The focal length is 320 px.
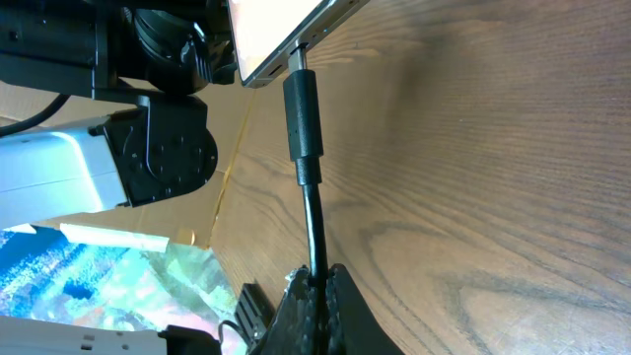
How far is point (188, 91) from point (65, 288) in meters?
0.770

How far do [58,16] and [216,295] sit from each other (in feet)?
2.676

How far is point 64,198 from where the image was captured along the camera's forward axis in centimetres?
18.8

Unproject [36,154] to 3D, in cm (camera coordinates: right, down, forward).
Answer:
(-15.4, -1.2, 17.7)

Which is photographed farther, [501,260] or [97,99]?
[501,260]

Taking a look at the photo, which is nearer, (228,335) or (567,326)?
(567,326)

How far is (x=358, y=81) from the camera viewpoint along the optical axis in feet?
1.382

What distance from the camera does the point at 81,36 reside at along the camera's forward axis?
176 millimetres

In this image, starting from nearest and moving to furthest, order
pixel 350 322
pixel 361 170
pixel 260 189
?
pixel 350 322 → pixel 361 170 → pixel 260 189

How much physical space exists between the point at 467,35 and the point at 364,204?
189mm

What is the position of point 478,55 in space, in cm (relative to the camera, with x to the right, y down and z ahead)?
(14.2, -10.3, 27.1)

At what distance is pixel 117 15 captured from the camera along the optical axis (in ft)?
0.623

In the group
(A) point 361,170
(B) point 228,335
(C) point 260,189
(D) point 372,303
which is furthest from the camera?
(C) point 260,189

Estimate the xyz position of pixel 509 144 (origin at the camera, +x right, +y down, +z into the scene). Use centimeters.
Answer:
(14.3, -2.3, 23.1)

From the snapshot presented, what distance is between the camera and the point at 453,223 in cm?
25.4

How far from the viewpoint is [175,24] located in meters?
0.157

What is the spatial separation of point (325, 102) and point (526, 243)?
1.111 ft

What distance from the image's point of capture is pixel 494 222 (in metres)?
0.227

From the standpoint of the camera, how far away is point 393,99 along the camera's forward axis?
1.151ft

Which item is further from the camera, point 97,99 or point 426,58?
point 426,58

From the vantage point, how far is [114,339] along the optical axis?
28.1 cm

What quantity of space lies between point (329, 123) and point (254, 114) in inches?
14.25

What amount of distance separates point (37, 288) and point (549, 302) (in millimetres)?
936
